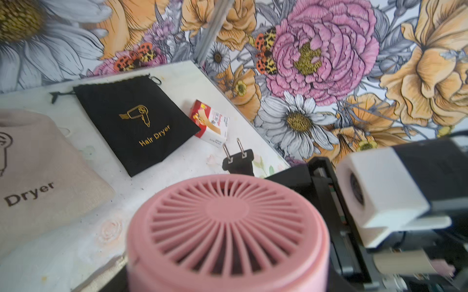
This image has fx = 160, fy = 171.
If the beige pouch at (51, 187) is the target, which direction of camera turn would worsen the aim, left or right? Answer: right
With equal real widths, which would appear narrower in the image: the beige pouch at (51, 187) or the black pouch at (142, 124)? Answer: the black pouch
In photo terms, if a rope tied to the beige pouch at (51, 187) is pulled leftwards, does the beige pouch at (51, 187) move away from the centre or toward the centre? Answer: away from the centre
Suppose the image is a map with north at the bottom. Is the black pouch at (142, 124) north of the beige pouch at (51, 187)? Answer: no
Suppose the black pouch at (142, 124) and a cup placed at the exact middle of the image trade positions. Which way does the black pouch at (142, 124) travel, left or right? Answer: right
